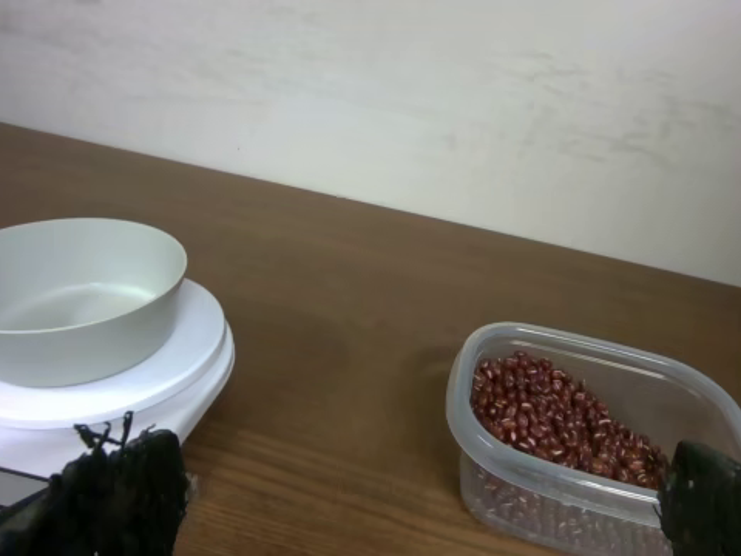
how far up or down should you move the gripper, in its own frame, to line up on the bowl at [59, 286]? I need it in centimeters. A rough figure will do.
The gripper should go 7 centimeters down.
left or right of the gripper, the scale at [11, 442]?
My answer: left.
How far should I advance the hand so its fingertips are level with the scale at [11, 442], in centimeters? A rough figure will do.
Close to 12 centimeters.
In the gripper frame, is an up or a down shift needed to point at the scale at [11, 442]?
You'd move down.
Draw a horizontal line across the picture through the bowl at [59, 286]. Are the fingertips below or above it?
In the picture, the fingertips are below the bowl at [59, 286].
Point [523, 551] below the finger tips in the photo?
Yes.
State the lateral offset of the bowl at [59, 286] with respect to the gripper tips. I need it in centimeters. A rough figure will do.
Approximately 24 centimeters to the left.
